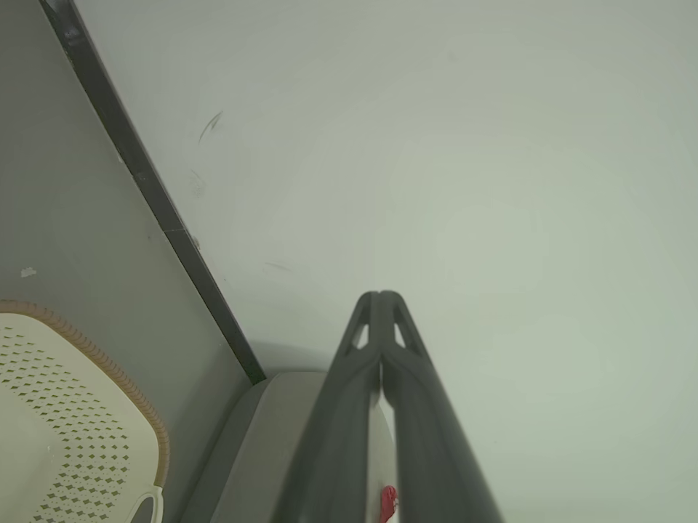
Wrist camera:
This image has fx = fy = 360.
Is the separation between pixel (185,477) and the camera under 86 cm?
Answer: yes
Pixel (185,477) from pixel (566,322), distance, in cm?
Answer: In the real scene, pixel (185,477) and pixel (566,322) are separated by 73.7 cm, point to point.
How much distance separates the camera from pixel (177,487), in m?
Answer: Along the camera's viewing axis, pixel (177,487) is 0.634 m out.
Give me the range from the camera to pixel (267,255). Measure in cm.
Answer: The range from the camera to pixel (267,255) is 65.8 cm.
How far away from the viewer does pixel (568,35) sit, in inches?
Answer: Pixel (568,35) has a depth from the camera of 15.1 in.
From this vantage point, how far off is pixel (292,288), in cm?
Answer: The camera sees pixel (292,288) at a depth of 69.3 cm.
